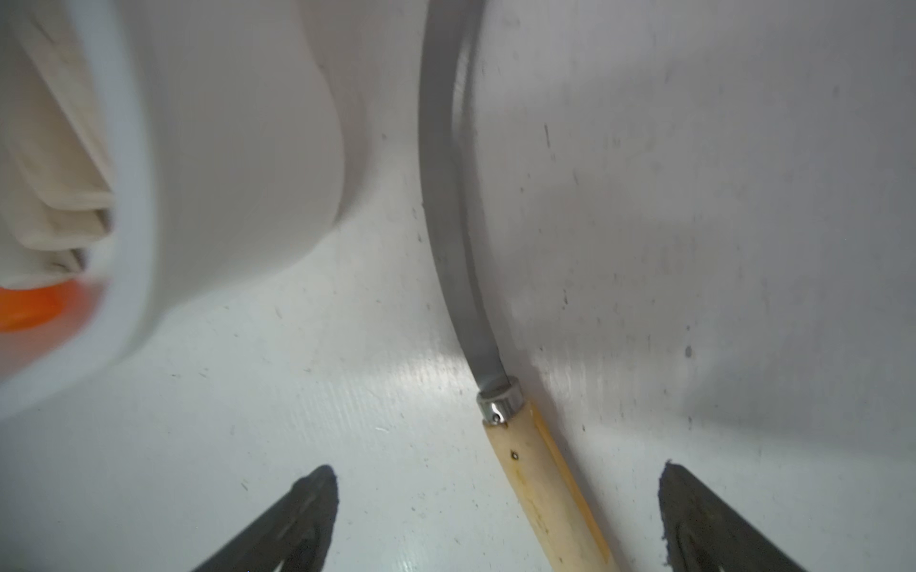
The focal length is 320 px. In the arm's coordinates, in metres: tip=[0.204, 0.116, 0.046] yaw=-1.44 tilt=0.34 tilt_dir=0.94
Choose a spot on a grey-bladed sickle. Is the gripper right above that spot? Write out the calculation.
Grey-bladed sickle: pixel (453, 259)
Going straight down, the gripper lands at: (491, 444)
Error right in the picture ≈ -0.018 m
Error up in the picture ≈ 0.057 m
Picture right, in the arm's axes = (cos(yaw), sin(yaw)) = (cos(-1.44), sin(-1.44)) = (0.130, -0.991)
Picture up, in the arm's axes = (-sin(yaw), cos(yaw)) = (0.991, 0.130)
Move = error right × picture right + error up × picture up = -0.018 × (0.130, -0.991) + 0.057 × (0.991, 0.130) = (0.054, 0.025) m
Target = tip + move = (0.204, 0.116) + (0.054, 0.025) = (0.258, 0.141) m
Length of the move = √(0.054² + 0.025²) = 0.060 m
Lined up (within 0.02 m)? 0.060 ≥ 0.02, so no
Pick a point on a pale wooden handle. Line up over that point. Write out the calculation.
Pale wooden handle: pixel (555, 507)
Going straight down, the gripper lands at: (491, 444)
Error right in the picture ≈ 0.022 m
Error up in the picture ≈ -0.019 m
Picture right, in the arm's axes = (cos(yaw), sin(yaw)) = (cos(-1.44), sin(-1.44)) = (0.130, -0.991)
Picture up, in the arm's axes = (-sin(yaw), cos(yaw)) = (0.991, 0.130)
Move = error right × picture right + error up × picture up = 0.022 × (0.130, -0.991) + (-0.019) × (0.991, 0.130) = (-0.016, -0.024) m
Target = tip + move = (0.204, 0.116) + (-0.016, -0.024) = (0.188, 0.092) m
Length of the move = √((-0.016)² + (-0.024)²) = 0.029 m
Already lined up (within 0.02 m)? 0.029 ≥ 0.02, so no
